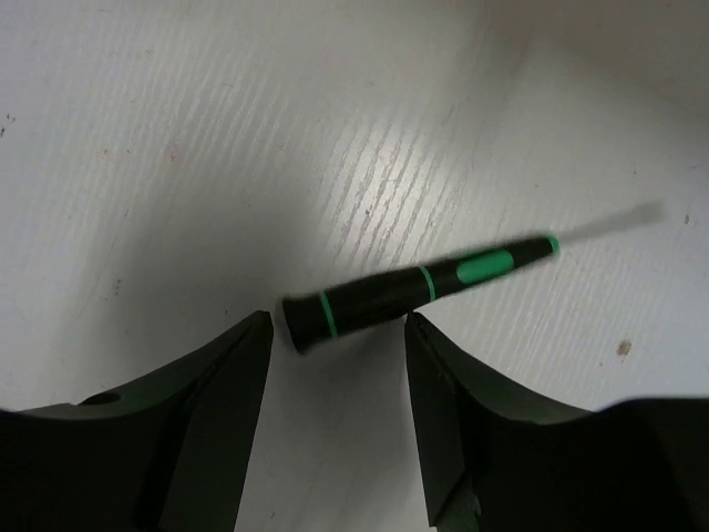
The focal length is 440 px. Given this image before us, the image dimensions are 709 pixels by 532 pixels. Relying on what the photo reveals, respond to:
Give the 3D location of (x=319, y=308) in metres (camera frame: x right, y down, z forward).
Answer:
(-0.011, 0.012, 0.141)

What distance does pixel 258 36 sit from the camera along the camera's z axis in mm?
141

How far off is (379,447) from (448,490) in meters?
0.081

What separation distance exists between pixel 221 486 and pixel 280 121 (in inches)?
4.32

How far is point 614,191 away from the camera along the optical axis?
159 mm

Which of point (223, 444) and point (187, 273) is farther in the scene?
point (187, 273)

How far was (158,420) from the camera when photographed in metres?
0.065

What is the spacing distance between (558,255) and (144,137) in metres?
0.150

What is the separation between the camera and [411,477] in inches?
6.35

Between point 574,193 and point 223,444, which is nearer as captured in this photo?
point 223,444

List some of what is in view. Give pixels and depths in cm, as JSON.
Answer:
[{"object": "dark screwdriver", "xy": [410, 288], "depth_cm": 14.4}]

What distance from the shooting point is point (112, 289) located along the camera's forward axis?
144mm

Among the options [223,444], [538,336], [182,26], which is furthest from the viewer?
[538,336]

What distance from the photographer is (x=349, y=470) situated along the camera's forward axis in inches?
6.24

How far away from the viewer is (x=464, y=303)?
0.157 metres

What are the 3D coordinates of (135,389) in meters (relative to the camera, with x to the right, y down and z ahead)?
(-0.041, 0.022, 0.081)

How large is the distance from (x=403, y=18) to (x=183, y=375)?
0.132 meters

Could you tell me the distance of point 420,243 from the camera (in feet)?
0.503
